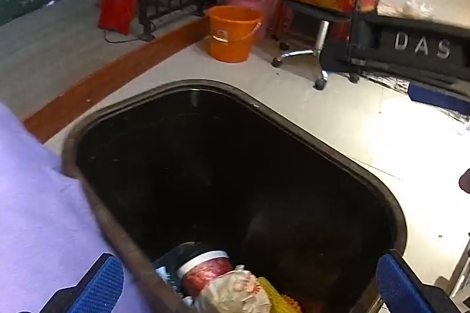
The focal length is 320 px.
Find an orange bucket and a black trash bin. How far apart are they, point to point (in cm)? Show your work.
Orange bucket: pixel (231, 33), depth ~ 154.0 cm
Black trash bin: pixel (353, 191), depth ~ 28.0 cm
Gap in the image plane ~ 73.8 cm
Depth gap = 154.0 - 28.0 = 126.0 cm
Total distance = sqrt(gap in the image plane**2 + depth gap**2) = sqrt(73.8**2 + 126.0**2) = 146.0 cm
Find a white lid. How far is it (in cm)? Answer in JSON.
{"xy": [203, 260], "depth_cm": 42.7}
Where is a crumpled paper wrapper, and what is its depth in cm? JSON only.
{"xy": [238, 301], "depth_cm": 33.4}
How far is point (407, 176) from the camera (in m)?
1.20
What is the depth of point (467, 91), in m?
0.09
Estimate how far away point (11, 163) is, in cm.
17.3
